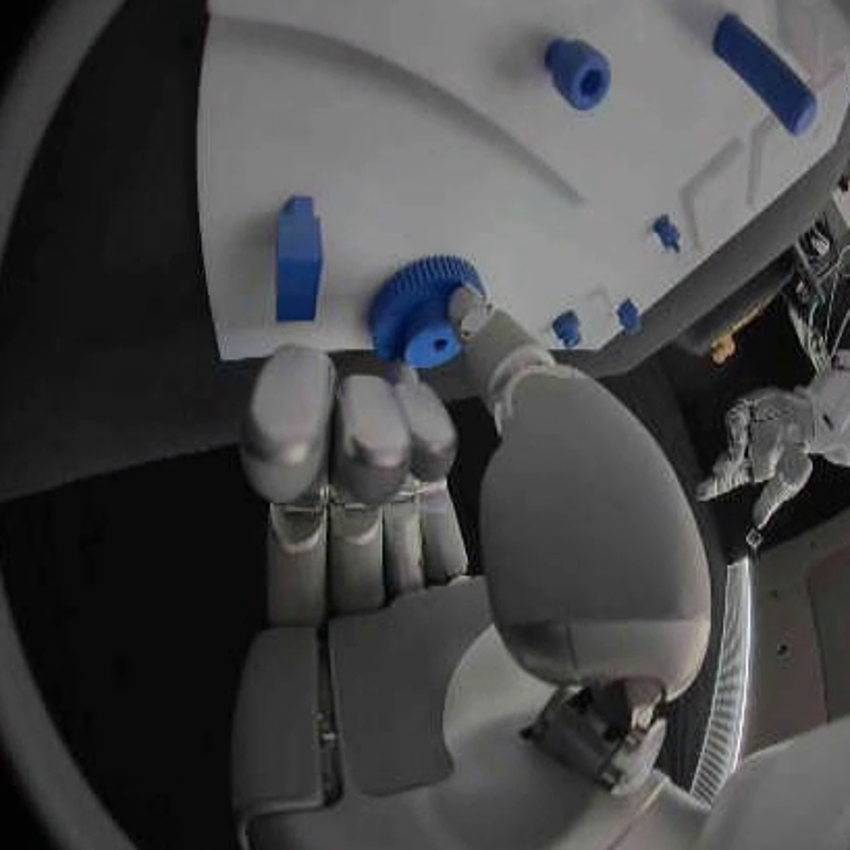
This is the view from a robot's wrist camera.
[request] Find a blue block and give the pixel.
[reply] 296,260
